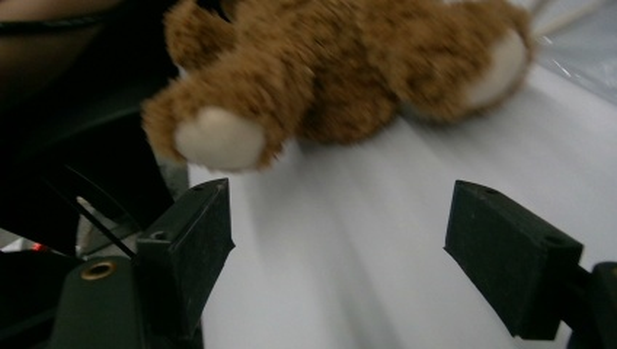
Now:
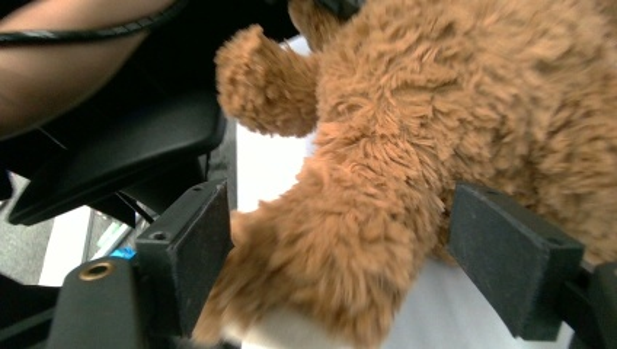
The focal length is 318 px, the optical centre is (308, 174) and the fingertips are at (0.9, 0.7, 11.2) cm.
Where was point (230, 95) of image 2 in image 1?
[176, 43]
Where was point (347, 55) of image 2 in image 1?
[252, 3]
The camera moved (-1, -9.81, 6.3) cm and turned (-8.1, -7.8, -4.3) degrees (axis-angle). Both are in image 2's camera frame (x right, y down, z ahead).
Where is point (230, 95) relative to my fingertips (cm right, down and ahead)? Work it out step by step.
Match in image 1: (176, 43)
Lens distortion: small
Corrected for the turn = (176, 43) rotated by (8.1, 7.8, 4.3) degrees = (229, -14)
Parallax in y = -14 − 95 = -109 px
Pixels from centre = -14 − 174 = -188 px
Depth = (focal length × move down − pixels from centre × move ahead) / parallax = (318 × (-9.81) − (-188) × 6.3) / (-109) = (-3119.58 − (-1184.4)) / (-109) = -1935.18 / (-109) = 17.8 cm
Right of the camera = (x − centre x) × depth / focal length = (230 − 308) × 17.8 / 318 = -4.4 cm
Down from the camera = (y − centre y) × depth / focal length = (95 − 174) × 17.8 / 318 = -4.4 cm
From the fingertips = (right, down, depth) − fingertips = (-4.4, -4.4, 17.8) − (0.9, 0.7, 11.2) = (-5.3, -5.1, 6.6) cm
Between the fingers? no
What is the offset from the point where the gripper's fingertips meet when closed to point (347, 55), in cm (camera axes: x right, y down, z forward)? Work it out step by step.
Match in image 1: (252, 3)
Lens distortion: small
Corrected for the turn = (252, 3) rotated by (8.1, 7.8, 4.3) degrees = (308, -60)
Parallax in y = -60 − 55 = -115 px
Pixels from centre = -60 − 174 = -234 px
Depth = (focal length × move down − pixels from centre × move ahead) / parallax = (318 × (-9.81) − (-234) × 6.3) / (-115) = (-3119.58 − (-1474.2)) / (-115) = -1645.38 / (-115) = 14.3 cm
Right of the camera = (x − centre x) × depth / focal length = (347 − 308) × 14.3 / 318 = 1.8 cm
Down from the camera = (y − centre y) × depth / focal length = (55 − 174) × 14.3 / 318 = -5.4 cm
From the fingertips = (right, down, depth) − fingertips = (1.8, -5.4, 14.3) − (0.9, 0.7, 11.2) = (0.9, -6.1, 3.1) cm
Between the fingers? no
